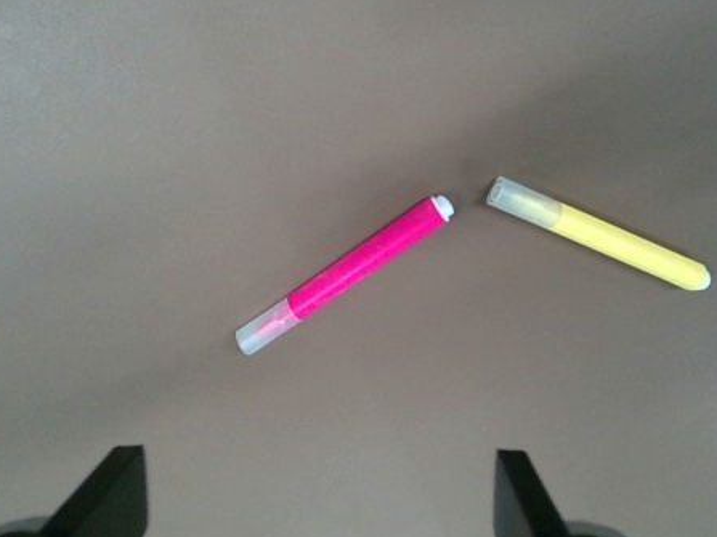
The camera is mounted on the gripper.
From where this photo was taken, how far away is the spot at (584, 156), in cm? Use a full sentence.
Answer:
The spot at (584, 156) lies at roughly 30.7 cm from the camera.
From where this photo was taken, how far away is the spot at (358, 300), in cm? Use a full sentence.
Answer:
The spot at (358, 300) lies at roughly 33.7 cm from the camera.
From where this photo was taken, how far away is the spot at (684, 172), in cm? Use a full sentence.
Answer:
The spot at (684, 172) lies at roughly 31.3 cm from the camera.
From where this photo was taken, how far away is the spot at (656, 52), in cm? Use a full sentence.
Answer:
The spot at (656, 52) lies at roughly 28.6 cm from the camera.
From where this photo was taken, how far away is the spot at (648, 222), in cm? Use a full sentence.
Answer:
The spot at (648, 222) lies at roughly 32.4 cm from the camera.
From where this photo was taken, how far away is the spot at (270, 308), in cm? Use a full sentence.
Answer:
The spot at (270, 308) lies at roughly 33.6 cm from the camera.
The spot at (687, 162) is how far from the camera, in cm? Use a full sentence.
Answer:
The spot at (687, 162) appears at a camera distance of 31.1 cm.
How far off is the spot at (656, 52) from the spot at (687, 162), in cm? Use a full sentence.
Answer:
The vector from the spot at (687, 162) to the spot at (656, 52) has a length of 6.1 cm.
